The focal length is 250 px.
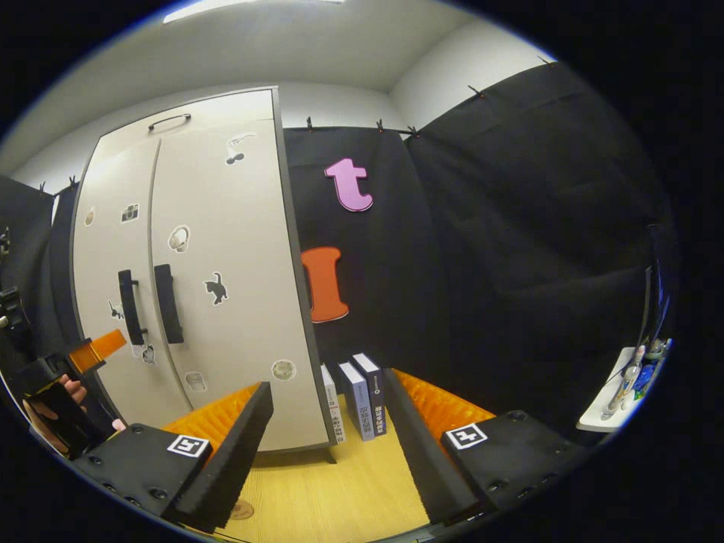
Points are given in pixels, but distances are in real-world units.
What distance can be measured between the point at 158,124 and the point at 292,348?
2.110 feet

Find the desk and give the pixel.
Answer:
(324, 490)

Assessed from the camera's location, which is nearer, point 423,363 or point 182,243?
point 182,243

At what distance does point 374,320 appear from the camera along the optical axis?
920mm

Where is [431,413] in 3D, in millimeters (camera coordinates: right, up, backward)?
(37, -75, -93)

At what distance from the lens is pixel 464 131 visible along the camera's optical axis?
0.819 metres

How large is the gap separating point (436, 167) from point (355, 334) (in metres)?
0.920

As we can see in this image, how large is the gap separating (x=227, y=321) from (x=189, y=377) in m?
0.155

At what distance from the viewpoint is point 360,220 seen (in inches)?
36.65

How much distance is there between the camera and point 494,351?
0.877m

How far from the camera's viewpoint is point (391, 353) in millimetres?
946

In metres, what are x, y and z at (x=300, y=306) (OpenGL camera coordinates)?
(-0.101, -0.066, -0.383)

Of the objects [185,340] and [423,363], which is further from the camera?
[423,363]

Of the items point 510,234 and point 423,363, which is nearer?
point 510,234

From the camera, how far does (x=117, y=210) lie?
267mm

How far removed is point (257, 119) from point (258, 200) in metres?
0.230

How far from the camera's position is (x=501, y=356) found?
0.843 meters

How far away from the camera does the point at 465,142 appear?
0.835m
